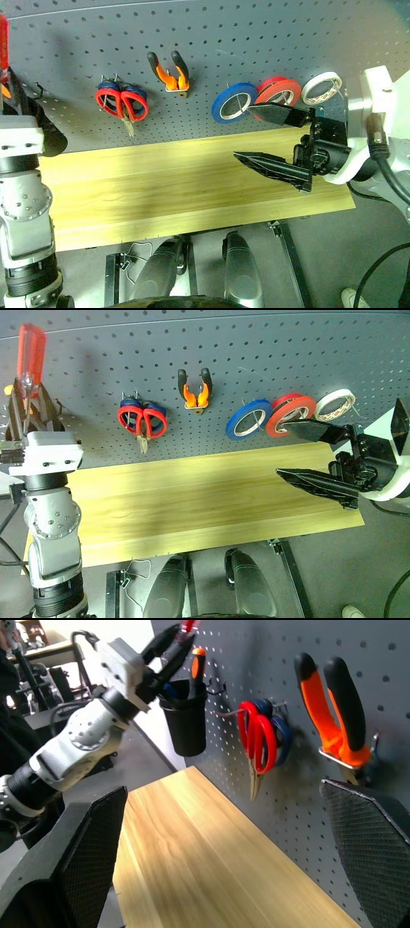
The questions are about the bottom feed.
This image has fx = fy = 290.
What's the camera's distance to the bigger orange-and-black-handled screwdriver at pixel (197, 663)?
43.9 cm
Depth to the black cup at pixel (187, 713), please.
44.4 cm
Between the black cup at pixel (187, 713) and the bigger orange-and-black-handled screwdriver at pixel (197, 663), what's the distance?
7.8 cm
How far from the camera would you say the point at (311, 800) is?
37.9 cm
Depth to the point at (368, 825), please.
7.8 cm
